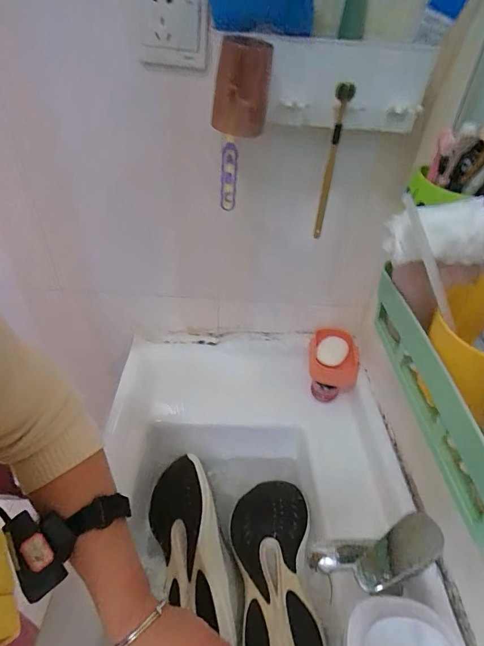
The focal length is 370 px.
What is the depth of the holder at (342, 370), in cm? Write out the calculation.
Edge pixels: (333, 328), (333, 387)
Actual size ≈ 11.4 cm
Size in pixels = 387 − 328 = 59 px
Depth = focal length × actual size ÷ size in pixels = 370 × 11.4 ÷ 59 = 71.5 cm
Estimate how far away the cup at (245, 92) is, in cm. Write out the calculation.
Edge pixels: (248, 37), (235, 137)
Actual size ≈ 12.0 cm
Size in pixels = √((248 − 235)² + (137 − 37)²) = 101 px
Depth = focal length × actual size ÷ size in pixels = 370 × 12.0 ÷ 101 = 44.0 cm
